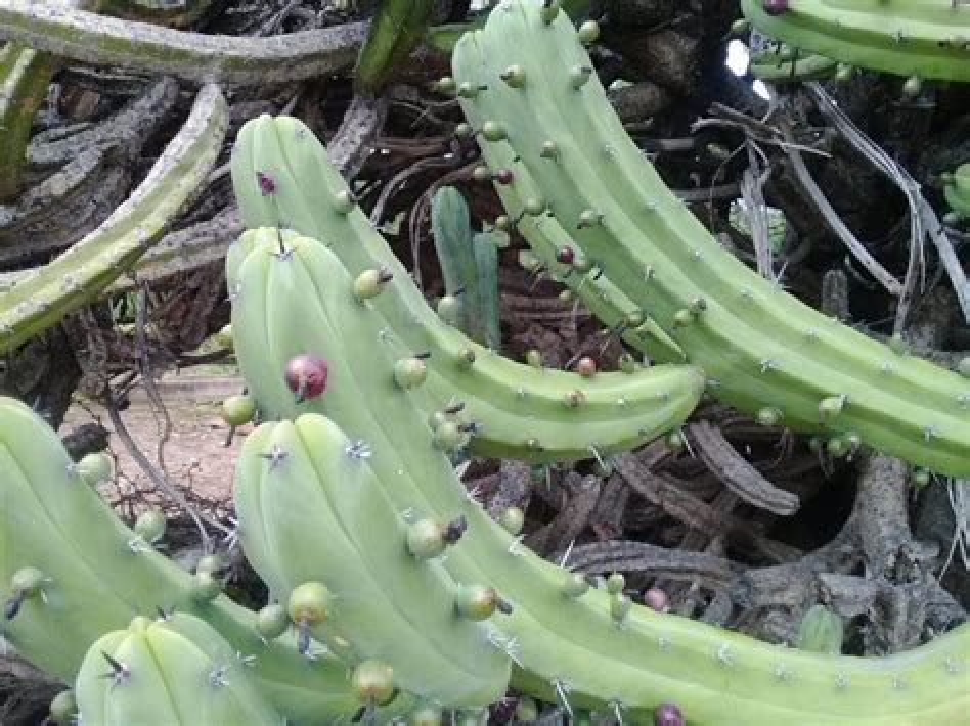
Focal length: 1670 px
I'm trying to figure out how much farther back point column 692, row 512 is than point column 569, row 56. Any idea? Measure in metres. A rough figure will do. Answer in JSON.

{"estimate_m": 0.4}

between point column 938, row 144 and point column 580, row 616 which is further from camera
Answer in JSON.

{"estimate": "point column 938, row 144"}

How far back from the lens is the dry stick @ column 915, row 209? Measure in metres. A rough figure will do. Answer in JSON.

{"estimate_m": 1.9}

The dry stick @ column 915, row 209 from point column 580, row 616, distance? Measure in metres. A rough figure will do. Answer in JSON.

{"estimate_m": 0.7}

